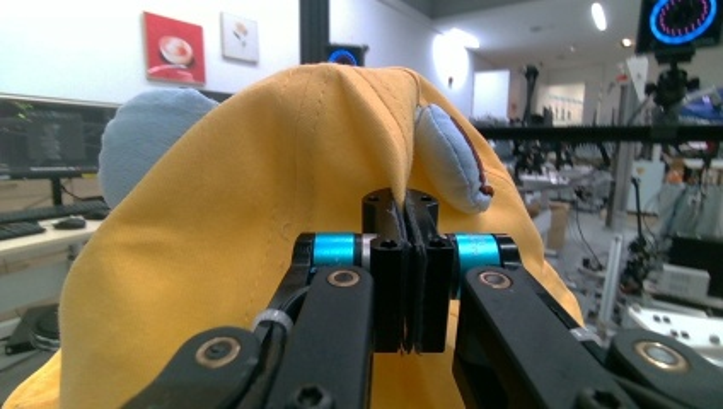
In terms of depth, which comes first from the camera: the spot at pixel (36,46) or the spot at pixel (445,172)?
the spot at pixel (445,172)
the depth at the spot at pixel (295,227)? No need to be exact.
14 centimetres
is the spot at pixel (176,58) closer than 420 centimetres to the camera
yes
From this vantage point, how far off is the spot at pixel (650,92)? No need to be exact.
77 centimetres
